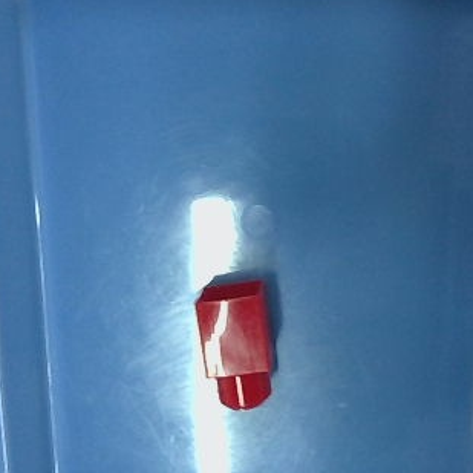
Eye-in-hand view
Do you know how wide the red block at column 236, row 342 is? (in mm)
33 mm

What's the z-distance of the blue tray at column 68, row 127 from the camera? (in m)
0.330 m

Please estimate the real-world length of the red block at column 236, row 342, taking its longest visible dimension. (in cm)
6.5 cm

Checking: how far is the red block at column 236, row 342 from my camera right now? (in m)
0.320 m

